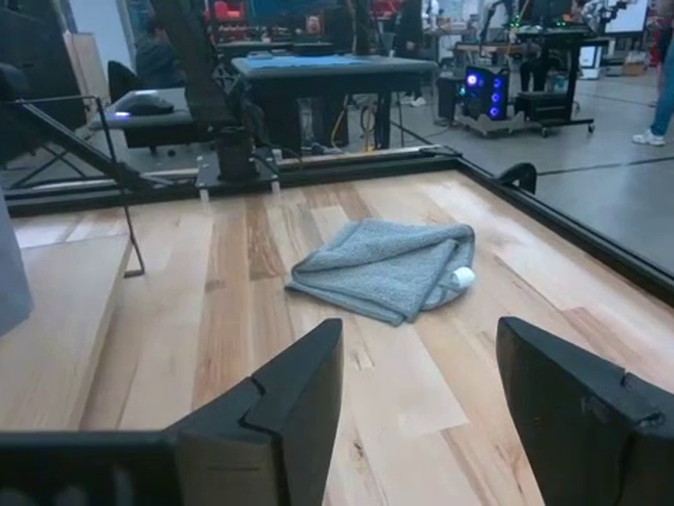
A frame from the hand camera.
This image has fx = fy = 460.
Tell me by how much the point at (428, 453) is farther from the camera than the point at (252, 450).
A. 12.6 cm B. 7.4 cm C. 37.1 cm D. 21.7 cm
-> D.
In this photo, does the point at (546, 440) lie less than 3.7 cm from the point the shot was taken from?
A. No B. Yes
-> A.
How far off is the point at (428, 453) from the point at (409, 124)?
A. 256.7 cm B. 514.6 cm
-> B.
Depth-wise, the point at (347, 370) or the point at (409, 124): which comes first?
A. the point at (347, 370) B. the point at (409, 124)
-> A.
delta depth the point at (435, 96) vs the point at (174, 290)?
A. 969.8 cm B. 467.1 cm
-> B.
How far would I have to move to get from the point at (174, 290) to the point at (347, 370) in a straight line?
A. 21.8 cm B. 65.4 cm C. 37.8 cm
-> A.
